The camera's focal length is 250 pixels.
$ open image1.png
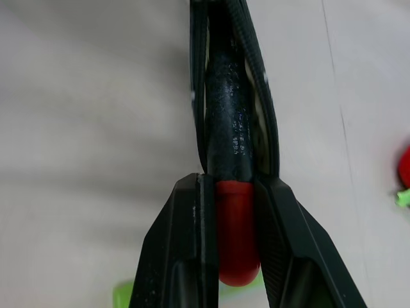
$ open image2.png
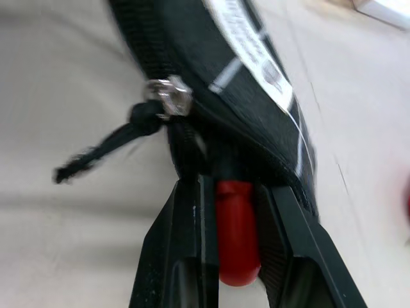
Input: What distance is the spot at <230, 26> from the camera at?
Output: 9 centimetres
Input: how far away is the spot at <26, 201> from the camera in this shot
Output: 13 centimetres
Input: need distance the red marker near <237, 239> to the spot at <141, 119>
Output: 5 centimetres
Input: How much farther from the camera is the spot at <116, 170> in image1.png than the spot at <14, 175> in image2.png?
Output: 3 centimetres
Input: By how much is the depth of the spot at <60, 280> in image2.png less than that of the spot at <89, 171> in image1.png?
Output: 3 centimetres
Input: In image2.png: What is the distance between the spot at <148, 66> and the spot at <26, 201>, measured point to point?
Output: 11 centimetres
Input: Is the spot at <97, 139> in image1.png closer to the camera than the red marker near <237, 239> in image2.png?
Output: No
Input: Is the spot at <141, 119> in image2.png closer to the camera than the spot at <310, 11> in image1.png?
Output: Yes
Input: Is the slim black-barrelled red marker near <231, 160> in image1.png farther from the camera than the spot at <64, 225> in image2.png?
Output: No
